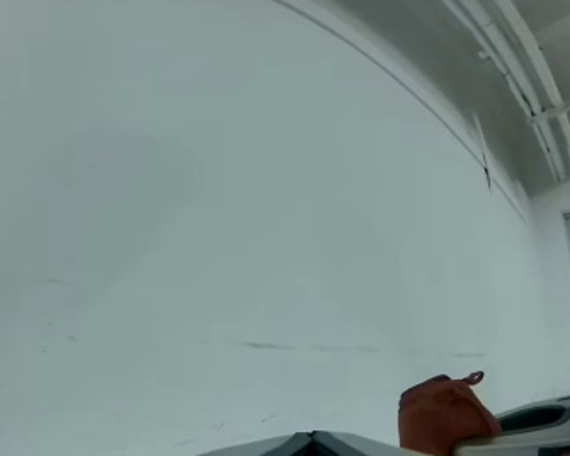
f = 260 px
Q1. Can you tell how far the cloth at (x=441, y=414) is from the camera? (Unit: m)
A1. 0.128 m

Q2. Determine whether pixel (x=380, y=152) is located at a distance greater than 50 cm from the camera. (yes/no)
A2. Yes

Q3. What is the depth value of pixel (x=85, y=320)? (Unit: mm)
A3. 320 mm

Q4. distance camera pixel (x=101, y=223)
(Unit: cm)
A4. 38.2 cm

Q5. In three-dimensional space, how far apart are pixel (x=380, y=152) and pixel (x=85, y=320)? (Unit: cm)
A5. 84.0 cm

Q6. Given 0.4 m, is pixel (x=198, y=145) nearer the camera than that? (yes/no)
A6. No

